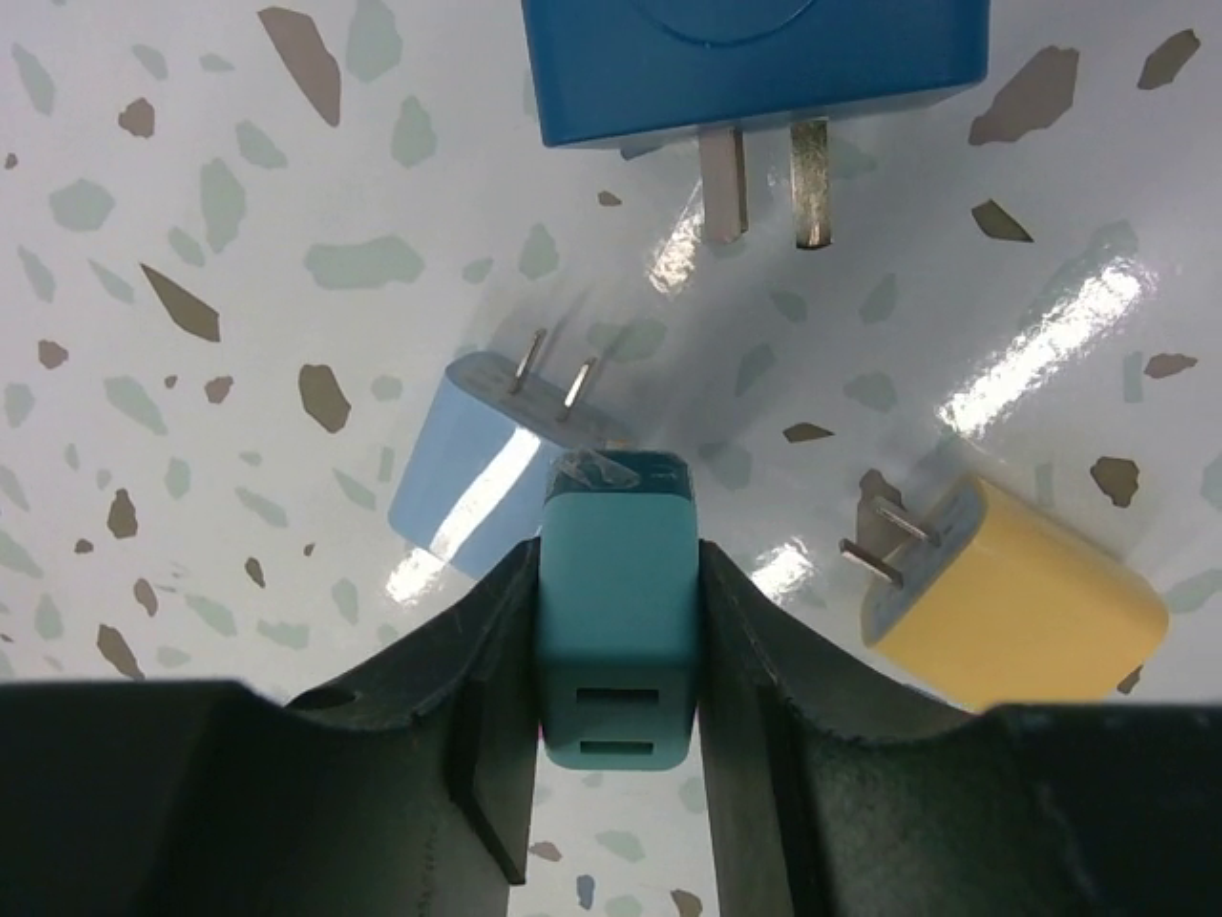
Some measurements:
Compute the real length of the teal plug @ (617,625). Give it in mm.
58 mm.

Find the true width of the teal plug @ (617,625). Give it in mm.
26 mm.

How do the teal plug @ (617,625) and the yellow plug @ (995,606) compare, which is closer to the camera?
The teal plug.

How far is the teal plug @ (617,625) from the yellow plug @ (995,606), in mm?
79 mm.

